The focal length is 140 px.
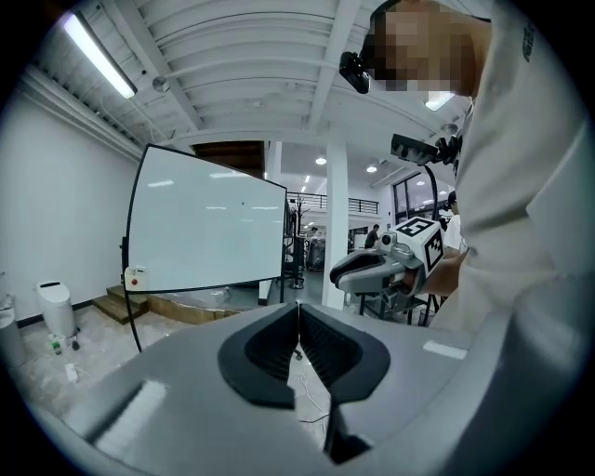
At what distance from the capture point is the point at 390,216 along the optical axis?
702.0 cm

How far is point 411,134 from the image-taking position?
1595 mm

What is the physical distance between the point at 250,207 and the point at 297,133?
4.551 ft

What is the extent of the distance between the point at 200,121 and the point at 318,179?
16.102 feet

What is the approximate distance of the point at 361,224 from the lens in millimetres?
7026

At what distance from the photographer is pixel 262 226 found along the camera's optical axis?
46.78 inches

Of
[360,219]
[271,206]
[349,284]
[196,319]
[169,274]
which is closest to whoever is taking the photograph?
[349,284]

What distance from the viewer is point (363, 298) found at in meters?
1.833

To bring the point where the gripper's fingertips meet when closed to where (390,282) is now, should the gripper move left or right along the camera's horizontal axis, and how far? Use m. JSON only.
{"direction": "right", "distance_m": 0.135}

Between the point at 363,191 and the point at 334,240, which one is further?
the point at 363,191

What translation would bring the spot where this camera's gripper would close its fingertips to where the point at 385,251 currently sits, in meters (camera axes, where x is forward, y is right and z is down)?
(0.115, 0.149, -0.027)

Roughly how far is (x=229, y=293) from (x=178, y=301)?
2.528 ft

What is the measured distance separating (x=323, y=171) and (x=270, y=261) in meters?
4.956

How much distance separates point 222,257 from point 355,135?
95.43 inches

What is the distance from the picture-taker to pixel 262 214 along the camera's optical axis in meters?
1.182

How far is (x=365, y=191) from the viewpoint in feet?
23.343

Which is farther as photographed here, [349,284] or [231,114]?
[231,114]

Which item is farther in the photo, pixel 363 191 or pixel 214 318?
pixel 363 191

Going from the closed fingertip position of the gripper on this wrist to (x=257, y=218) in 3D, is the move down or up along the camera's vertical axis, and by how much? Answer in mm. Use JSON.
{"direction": "up", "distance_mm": 201}

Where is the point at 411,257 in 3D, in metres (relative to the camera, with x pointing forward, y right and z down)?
(0.178, 0.174, 0.031)

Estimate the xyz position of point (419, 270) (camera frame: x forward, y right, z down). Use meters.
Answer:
(0.166, 0.182, 0.050)

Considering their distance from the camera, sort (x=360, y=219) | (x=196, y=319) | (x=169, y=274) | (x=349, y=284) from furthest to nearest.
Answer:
(x=360, y=219), (x=196, y=319), (x=169, y=274), (x=349, y=284)

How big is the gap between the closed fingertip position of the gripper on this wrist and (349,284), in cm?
9.6

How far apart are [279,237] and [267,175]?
1135 millimetres

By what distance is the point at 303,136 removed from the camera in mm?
1732

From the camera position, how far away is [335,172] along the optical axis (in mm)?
1691

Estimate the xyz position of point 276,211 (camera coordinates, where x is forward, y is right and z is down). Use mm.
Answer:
(1298, -193, -236)
